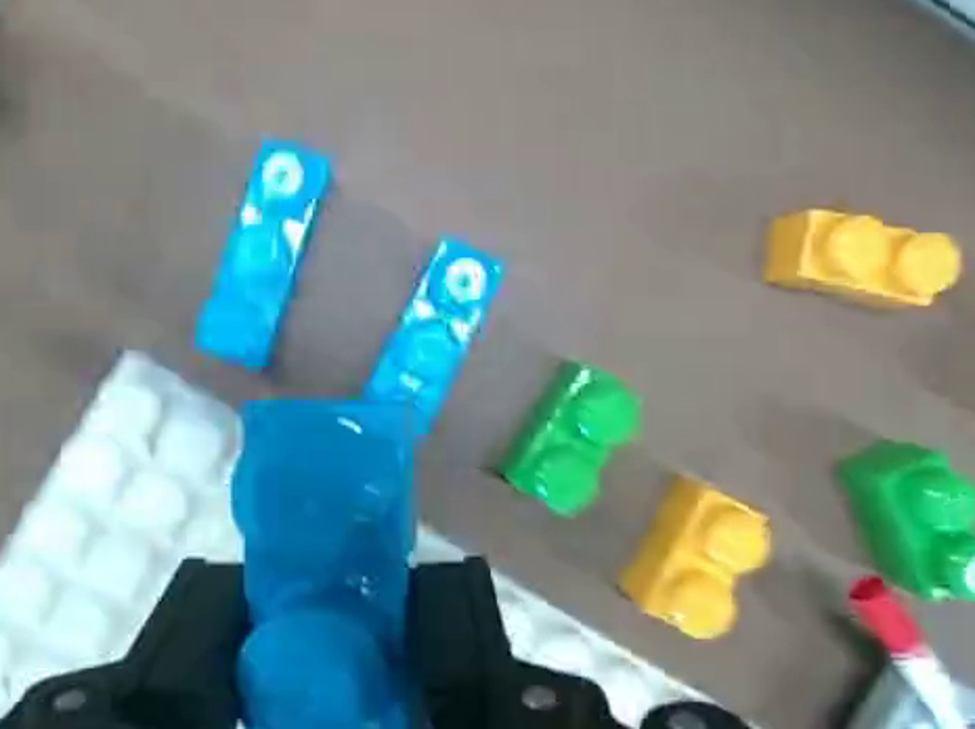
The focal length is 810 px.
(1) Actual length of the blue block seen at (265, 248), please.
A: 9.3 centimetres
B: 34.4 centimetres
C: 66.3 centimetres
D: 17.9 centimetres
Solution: A
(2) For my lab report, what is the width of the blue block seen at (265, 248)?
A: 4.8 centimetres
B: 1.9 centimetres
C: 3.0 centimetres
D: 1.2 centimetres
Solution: C
